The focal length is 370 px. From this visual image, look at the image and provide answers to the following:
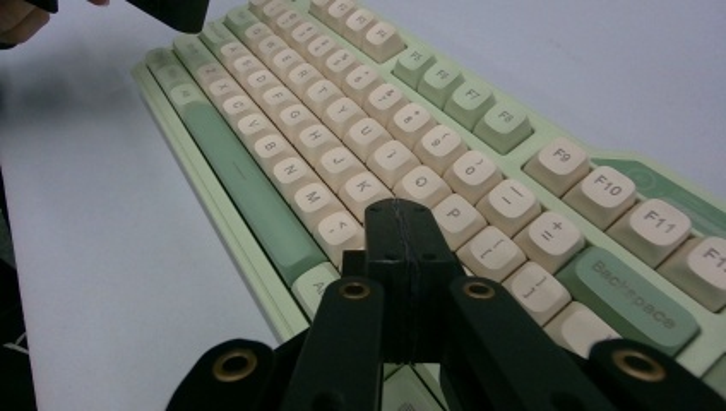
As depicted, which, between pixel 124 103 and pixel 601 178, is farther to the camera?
pixel 124 103

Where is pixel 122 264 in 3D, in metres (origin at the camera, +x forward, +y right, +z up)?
(0.178, -0.115, -0.028)

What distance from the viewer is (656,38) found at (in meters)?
0.229

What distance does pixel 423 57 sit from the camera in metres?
0.181

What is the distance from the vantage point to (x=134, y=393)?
14.5cm

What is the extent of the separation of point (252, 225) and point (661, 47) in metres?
0.260

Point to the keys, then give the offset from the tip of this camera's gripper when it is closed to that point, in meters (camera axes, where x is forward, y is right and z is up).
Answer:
[377, 129], offset (0.054, -0.002, 0.043)

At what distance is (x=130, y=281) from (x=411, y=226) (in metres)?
0.151

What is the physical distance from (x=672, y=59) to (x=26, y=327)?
0.365m

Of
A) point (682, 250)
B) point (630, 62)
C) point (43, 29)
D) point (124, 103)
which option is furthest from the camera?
point (43, 29)

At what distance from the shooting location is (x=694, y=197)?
0.132m

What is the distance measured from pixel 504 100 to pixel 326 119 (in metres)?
0.082

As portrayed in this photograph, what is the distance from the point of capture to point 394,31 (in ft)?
0.640

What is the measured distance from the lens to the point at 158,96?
0.212 metres

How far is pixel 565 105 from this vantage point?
205mm

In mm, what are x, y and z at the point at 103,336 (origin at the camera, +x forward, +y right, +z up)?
(159, -111, -56)

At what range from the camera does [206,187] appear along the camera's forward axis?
0.560ft

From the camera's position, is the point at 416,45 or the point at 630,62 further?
the point at 630,62
